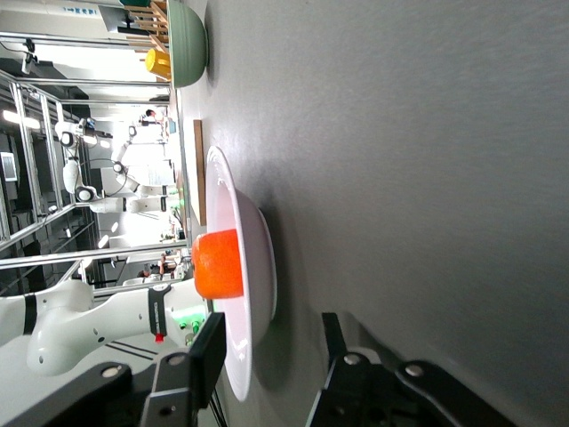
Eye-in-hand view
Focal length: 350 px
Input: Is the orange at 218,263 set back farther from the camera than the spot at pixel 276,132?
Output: Yep.
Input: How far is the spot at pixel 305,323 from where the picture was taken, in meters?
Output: 0.22 meters.
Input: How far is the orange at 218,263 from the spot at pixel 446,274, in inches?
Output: 9 inches.
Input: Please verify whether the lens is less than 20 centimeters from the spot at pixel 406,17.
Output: Yep.
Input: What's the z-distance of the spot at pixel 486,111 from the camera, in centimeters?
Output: 8 centimeters.
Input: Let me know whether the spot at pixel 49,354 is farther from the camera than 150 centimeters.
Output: Nope.
